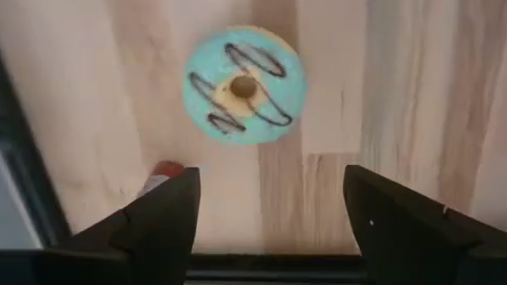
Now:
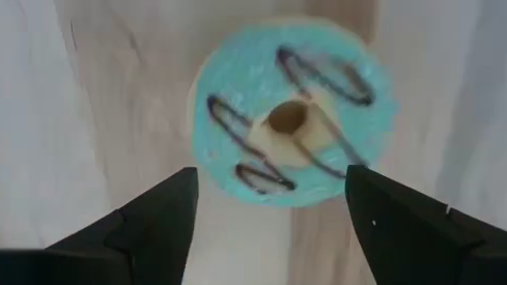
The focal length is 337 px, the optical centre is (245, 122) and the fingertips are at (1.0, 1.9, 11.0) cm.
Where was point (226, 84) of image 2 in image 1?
[199, 65]
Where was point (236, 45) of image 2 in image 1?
[204, 43]
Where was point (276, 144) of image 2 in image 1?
[232, 102]
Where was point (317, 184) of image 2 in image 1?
[259, 127]
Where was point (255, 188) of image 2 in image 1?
[220, 129]
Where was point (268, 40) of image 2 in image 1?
[221, 40]
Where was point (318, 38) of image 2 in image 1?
[249, 38]
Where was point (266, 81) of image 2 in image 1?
[221, 63]
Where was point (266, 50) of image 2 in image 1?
[220, 45]
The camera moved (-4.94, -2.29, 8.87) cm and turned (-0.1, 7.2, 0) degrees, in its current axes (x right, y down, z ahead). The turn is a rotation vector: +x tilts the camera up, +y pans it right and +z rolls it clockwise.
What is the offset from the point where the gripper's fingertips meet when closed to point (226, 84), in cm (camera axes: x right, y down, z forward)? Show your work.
In image 1: (199, 65)
Lens distortion: small
Without the rotation = (199, 65) rotated by (0.1, -7.2, 0) degrees = (155, 63)
Parallax in x = 155 - 226 = -71 px
Pixels from centre = 155 - 245 = -90 px
Depth = (focal length * move right - pixels from centre * move ahead) / parallax = (337 * (-4.94) - (-90) * 8.87) / (-71) = (-1664.78 - (-798.3)) / (-71) = -866.48 / (-71) = 12.2 cm
Right of the camera = (x - centre x) * depth / focal length = (226 - 245) * 12.2 / 337 = -0.7 cm
Down from the camera = (y - centre y) * depth / focal length = (84 - 122) * 12.2 / 337 = -1.4 cm
Offset = (right, down, depth) - fingertips = (-0.7, -1.4, 12.2) - (1.0, 1.9, 11.0) = (-1.7, -3.3, 1.2) cm
Between the fingers? no
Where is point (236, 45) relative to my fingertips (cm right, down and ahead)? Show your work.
In image 1: (204, 43)
Lens distortion: small
Without the rotation = (204, 43) rotated by (0.1, -7.2, 0) degrees = (160, 40)
Parallax in x = 160 - 236 = -76 px
Pixels from centre = 160 - 245 = -85 px
Depth = (focal length * move right - pixels from centre * move ahead) / parallax = (337 * (-4.94) - (-85) * 8.87) / (-76) = (-1664.78 - (-753.95)) / (-76) = -910.83 / (-76) = 12.0 cm
Right of the camera = (x - centre x) * depth / focal length = (236 - 245) * 12.0 / 337 = -0.3 cm
Down from the camera = (y - centre y) * depth / focal length = (45 - 122) * 12.0 / 337 = -2.7 cm
Offset = (right, down, depth) - fingertips = (-0.3, -2.7, 12.0) - (1.0, 1.9, 11.0) = (-1.3, -4.6, 1.0) cm
Between the fingers? no
